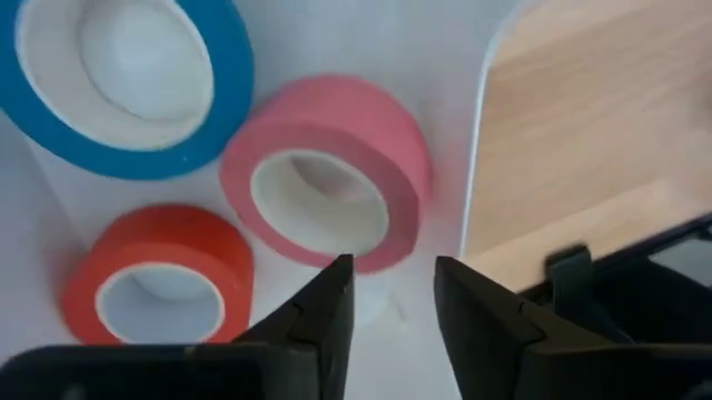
distance camera the point at (179,102) 12.0 centimetres.
What distance separates the point at (472,65) from the point at (632,98)? 8.6 centimetres.
what is distance of the point at (606,18) to the camera 14.2 centimetres.
Please tell me the depth of the point at (472,65) as seen from the camera. 13.8 centimetres.
